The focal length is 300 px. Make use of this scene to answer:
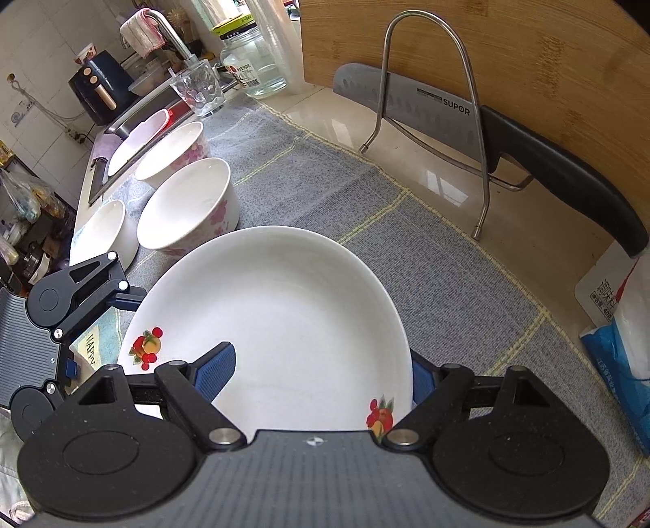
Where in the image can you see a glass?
[199,89]

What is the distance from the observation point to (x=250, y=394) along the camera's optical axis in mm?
148

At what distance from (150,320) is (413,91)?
0.786 ft

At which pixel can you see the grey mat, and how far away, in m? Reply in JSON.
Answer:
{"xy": [447, 276], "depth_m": 0.197}

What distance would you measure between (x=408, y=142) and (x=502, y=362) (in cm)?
22.1

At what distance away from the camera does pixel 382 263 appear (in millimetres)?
218

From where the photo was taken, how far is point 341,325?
0.473 feet

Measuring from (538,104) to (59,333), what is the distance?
0.339 metres

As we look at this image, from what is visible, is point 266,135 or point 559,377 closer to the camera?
point 559,377

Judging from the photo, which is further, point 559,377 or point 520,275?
point 520,275

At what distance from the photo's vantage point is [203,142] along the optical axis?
12.89 inches

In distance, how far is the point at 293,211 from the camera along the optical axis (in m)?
0.272

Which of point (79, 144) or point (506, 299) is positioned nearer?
point (506, 299)

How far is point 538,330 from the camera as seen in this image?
15.5cm

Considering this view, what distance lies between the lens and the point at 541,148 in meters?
0.124

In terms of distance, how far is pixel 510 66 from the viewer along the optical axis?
121 millimetres

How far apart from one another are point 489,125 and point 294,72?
1.106 feet

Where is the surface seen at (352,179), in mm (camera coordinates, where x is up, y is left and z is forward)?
(91, -34, 267)

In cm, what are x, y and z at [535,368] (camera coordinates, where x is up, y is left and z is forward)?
(-5.6, -13.7, 14.6)
